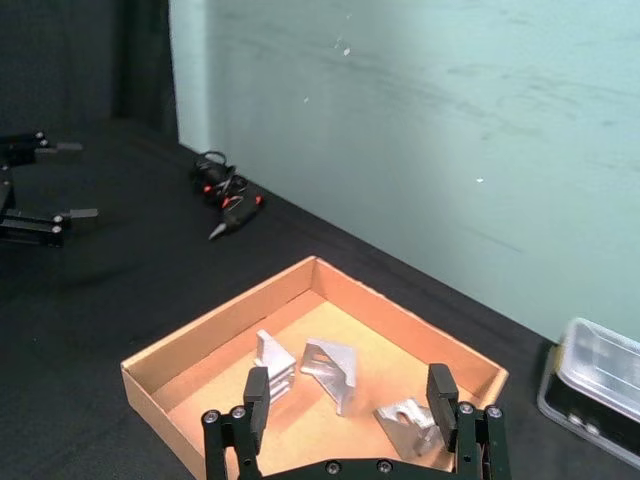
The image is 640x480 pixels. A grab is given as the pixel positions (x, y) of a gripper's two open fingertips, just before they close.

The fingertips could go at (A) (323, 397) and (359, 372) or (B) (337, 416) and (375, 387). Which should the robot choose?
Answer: A

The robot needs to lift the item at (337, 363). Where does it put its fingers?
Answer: [[314, 391], [357, 364]]

